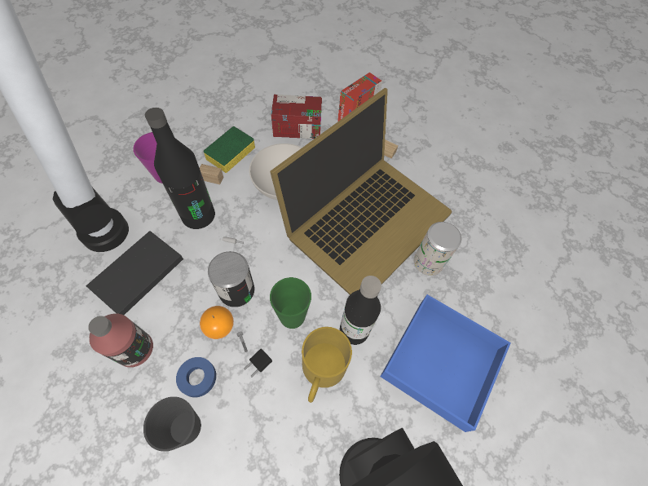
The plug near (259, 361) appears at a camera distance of 73.7 cm.
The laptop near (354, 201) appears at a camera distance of 92.5 cm.
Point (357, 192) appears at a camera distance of 93.8 cm.
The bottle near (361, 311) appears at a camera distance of 63.5 cm.
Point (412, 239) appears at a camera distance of 88.2 cm.
